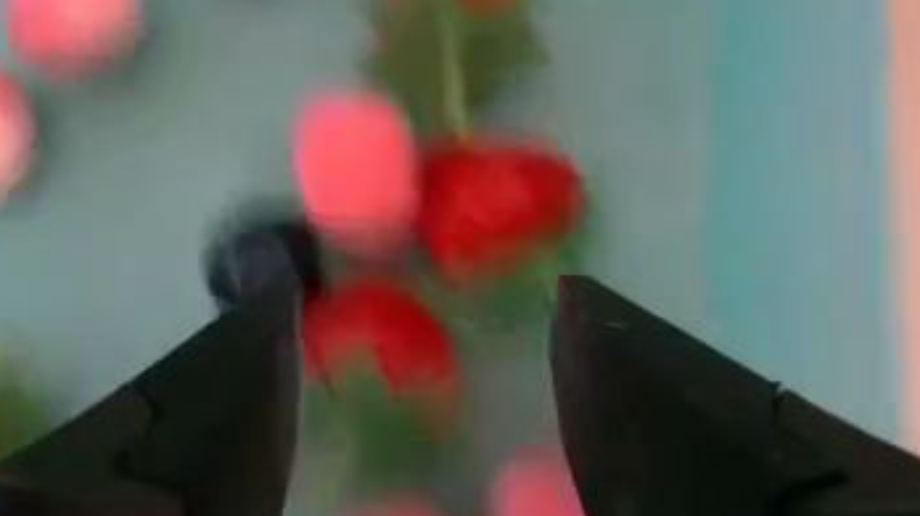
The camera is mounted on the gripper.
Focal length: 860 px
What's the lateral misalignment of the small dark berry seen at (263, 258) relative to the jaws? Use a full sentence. The left/right gap between the gripper fingers and the small dark berry seen at (263, 258) measures 28 millimetres to the left.
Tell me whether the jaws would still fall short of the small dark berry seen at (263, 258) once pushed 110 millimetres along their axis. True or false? False.
